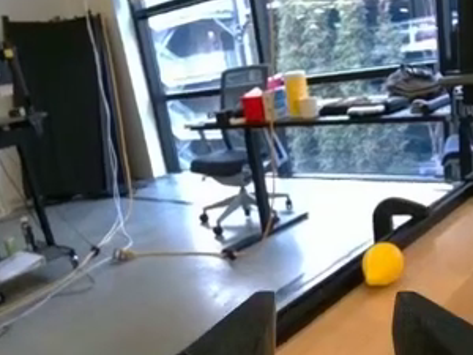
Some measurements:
(1) To tow the yellow lemon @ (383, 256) further from the centre of the photo, which side of it should the rope be tied to, left or right?
Solution: right
(2) Measuring x from the photo's centre, increasing to the left, is the yellow lemon's horizontal error positive or negative?
Solution: negative
